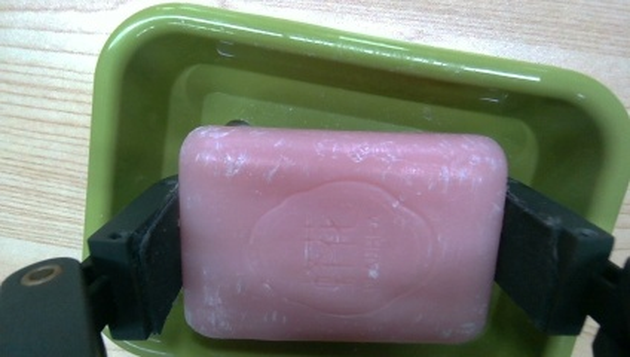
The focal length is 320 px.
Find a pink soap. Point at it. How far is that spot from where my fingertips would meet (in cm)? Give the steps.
Where the fingertips would meet: pixel (339, 203), depth ≈ 11.2 cm
Pink soap: pixel (342, 220), depth ≈ 7.0 cm
Forward = object depth − fingertip depth = 7.0 − 11.2 = -4.2 cm
Right of the fingertips ≈ -0.3 cm
Down from the fingertips ≈ 0.1 cm
Distance = √(forward² + right² + down²) = √((-4.2)² + (-0.3)² + 0.1²) = 4.2 cm
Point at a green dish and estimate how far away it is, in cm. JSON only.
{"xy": [202, 66], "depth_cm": 9.2}
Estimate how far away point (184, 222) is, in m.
0.072
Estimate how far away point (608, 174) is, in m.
0.074
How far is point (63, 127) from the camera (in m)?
0.114
